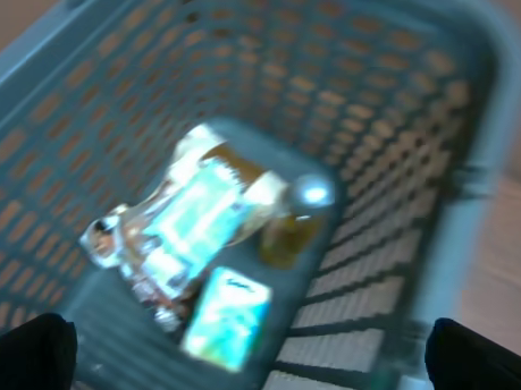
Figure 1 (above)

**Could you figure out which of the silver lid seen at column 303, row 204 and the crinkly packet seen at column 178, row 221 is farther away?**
The crinkly packet

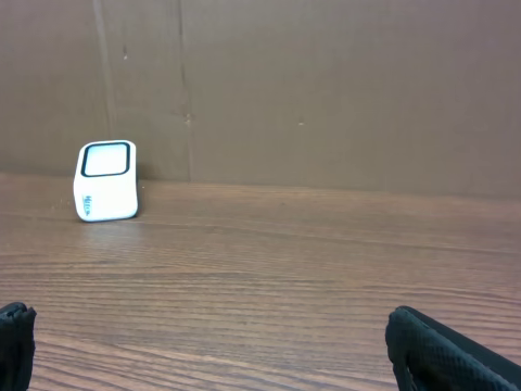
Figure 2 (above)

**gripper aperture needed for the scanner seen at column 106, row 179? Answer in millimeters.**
92 millimeters

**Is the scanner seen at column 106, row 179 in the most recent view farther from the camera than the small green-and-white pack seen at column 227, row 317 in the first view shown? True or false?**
True

